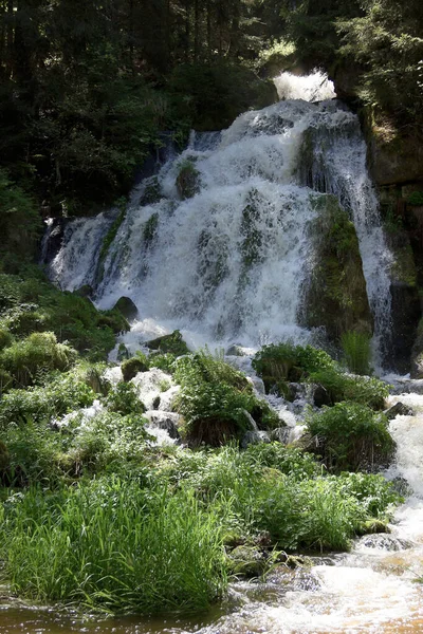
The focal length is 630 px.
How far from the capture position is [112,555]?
4.61m

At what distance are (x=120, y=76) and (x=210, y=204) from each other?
10335mm

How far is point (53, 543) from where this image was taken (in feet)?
15.0

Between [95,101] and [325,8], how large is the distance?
31.5ft

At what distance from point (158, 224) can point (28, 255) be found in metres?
3.85

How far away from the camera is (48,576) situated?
4.47 metres

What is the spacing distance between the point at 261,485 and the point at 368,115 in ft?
51.6

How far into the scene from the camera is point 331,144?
19.7m

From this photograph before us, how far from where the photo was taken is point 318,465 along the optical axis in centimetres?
766

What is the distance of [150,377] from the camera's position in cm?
1070

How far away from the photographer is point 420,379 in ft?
41.9

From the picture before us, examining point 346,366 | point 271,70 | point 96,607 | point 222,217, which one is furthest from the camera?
point 271,70

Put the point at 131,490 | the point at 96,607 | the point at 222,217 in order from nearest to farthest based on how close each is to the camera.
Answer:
the point at 96,607
the point at 131,490
the point at 222,217

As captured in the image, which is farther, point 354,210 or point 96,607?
point 354,210

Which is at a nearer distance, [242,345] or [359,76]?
[242,345]

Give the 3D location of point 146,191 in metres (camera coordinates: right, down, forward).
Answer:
(-2.21, -4.26, 21.41)

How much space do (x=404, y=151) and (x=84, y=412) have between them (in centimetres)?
1299

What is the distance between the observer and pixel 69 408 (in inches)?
353

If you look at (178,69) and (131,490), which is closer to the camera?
(131,490)

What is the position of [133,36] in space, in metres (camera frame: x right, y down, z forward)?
(-3.53, -12.75, 28.58)

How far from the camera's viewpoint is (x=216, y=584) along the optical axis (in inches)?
183

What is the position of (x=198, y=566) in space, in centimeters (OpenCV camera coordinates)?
(-10, 180, 454)

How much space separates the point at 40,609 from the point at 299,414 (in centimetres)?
638
